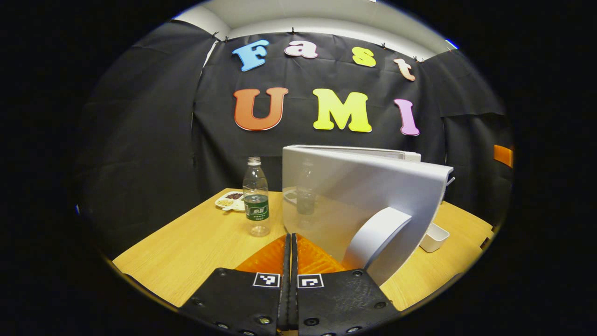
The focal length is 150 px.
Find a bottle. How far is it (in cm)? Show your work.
Pixel: (256, 198)
Opposite edges: (242, 197), (268, 196)
Span in pixels = √((268 - 242)² + (197 - 196)²) = 26 px
Physical span ≈ 5.9 cm
Distance from the camera = focal length × physical span / span in pixels = 150 × 5.9 / 26 = 34.0 cm
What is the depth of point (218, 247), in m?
0.26
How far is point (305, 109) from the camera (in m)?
0.73
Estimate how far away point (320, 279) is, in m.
0.06
